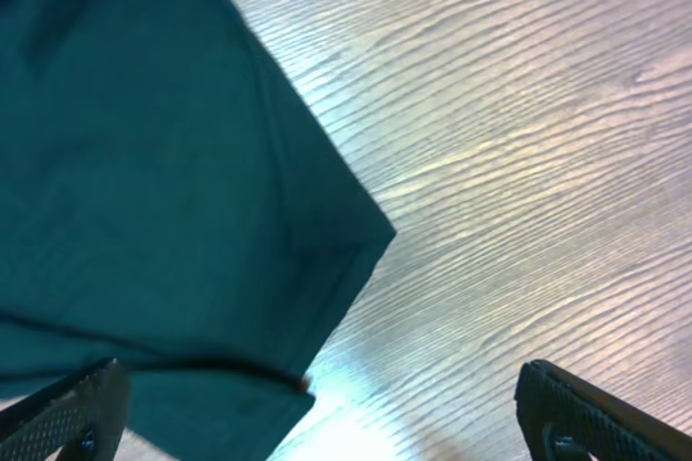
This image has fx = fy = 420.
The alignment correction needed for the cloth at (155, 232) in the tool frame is 14 centimeters left and 8 centimeters down.
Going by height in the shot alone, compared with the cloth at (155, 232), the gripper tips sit lower.
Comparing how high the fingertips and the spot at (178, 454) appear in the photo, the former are higher.
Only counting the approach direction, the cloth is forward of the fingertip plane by 24 centimeters.
